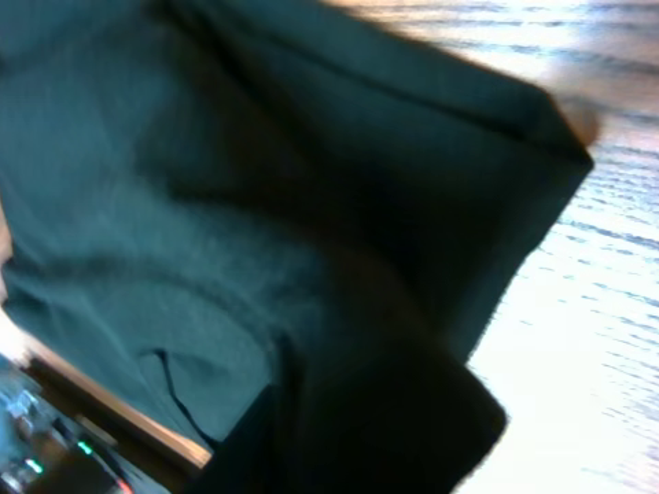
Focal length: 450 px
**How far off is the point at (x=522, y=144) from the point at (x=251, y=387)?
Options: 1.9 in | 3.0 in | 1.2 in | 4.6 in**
4.6 in

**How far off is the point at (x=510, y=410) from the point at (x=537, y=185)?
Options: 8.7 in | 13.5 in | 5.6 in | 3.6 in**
3.6 in

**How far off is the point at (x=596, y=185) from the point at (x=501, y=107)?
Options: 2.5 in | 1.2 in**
1.2 in

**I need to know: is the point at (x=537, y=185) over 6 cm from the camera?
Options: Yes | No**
Yes

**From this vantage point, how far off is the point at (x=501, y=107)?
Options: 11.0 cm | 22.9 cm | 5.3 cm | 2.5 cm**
11.0 cm

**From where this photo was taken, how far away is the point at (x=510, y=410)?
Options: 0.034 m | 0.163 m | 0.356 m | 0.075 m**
0.163 m

